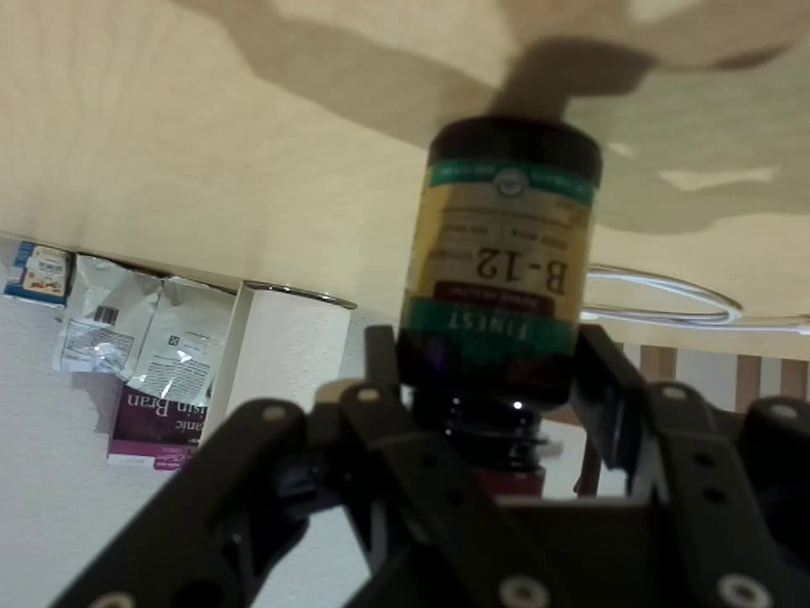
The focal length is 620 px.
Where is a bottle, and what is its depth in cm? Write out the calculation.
Position in the image: (515, 167)
Edge pixels: (407, 281), (580, 305)
Span in pixels = sqrt((580 - 407)^2 + (305 - 281)^2) = 175 px
Actual span: about 4.3 cm
Distance = focal length * actual span / span in pixels = 620 * 4.3 / 175 = 15.2 cm
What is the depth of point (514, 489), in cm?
14.6
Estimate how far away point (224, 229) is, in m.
0.403
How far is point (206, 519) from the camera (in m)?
0.090
